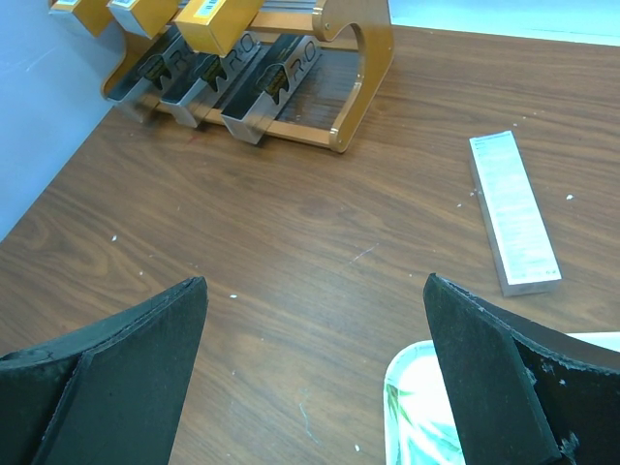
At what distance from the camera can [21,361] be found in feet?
0.221

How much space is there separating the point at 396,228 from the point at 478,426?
34.2 centimetres

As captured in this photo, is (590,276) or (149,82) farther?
(149,82)

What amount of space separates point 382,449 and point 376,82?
44.2cm

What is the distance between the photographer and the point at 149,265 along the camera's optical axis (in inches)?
20.23

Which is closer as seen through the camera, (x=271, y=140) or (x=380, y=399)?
(x=380, y=399)

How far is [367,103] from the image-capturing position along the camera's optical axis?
1.682 feet

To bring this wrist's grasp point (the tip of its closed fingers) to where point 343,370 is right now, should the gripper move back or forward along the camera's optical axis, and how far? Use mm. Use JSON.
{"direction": "forward", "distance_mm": 232}

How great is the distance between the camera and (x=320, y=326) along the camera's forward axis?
0.408m

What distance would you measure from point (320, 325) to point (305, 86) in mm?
355

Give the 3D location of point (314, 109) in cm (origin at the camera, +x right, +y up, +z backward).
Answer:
(-0.5, 18.4, -54.4)

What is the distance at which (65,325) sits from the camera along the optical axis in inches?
20.12

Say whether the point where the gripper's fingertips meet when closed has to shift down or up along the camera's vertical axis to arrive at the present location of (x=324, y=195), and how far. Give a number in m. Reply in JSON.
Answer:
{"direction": "up", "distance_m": 0.072}

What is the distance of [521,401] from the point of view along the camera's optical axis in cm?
7.8

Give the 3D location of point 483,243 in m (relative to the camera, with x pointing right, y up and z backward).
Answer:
(0.173, -0.005, -0.396)

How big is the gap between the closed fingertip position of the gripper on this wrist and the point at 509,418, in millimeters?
82

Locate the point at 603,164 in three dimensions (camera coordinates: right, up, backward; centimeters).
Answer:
(30.0, 7.8, -39.5)

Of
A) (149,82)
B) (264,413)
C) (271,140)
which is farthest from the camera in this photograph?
(149,82)

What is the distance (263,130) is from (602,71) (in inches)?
16.49

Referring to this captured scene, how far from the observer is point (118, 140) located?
65.6cm

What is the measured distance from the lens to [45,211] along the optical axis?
0.631m

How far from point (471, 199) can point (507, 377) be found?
36.8cm

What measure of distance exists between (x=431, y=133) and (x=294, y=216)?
20.0 centimetres

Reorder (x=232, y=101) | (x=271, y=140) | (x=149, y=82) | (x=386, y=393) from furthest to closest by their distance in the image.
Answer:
(x=149, y=82), (x=271, y=140), (x=232, y=101), (x=386, y=393)

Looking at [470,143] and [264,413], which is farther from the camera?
[470,143]

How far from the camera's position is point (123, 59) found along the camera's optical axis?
68.6 cm

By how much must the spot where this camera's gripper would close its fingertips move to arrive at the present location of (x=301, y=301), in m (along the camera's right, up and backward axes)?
(-0.016, -0.053, -0.277)
